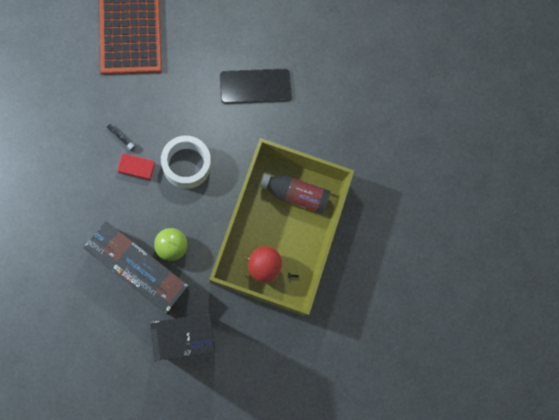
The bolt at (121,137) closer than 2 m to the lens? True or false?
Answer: True
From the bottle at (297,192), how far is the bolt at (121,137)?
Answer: 0.384 m
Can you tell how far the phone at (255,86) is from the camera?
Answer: 1.242 m
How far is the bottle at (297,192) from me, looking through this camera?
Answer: 1.156 m
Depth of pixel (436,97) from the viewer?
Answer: 1.293 m
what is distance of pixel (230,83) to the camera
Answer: 1.237 m
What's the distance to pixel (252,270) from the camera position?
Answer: 1.110 m
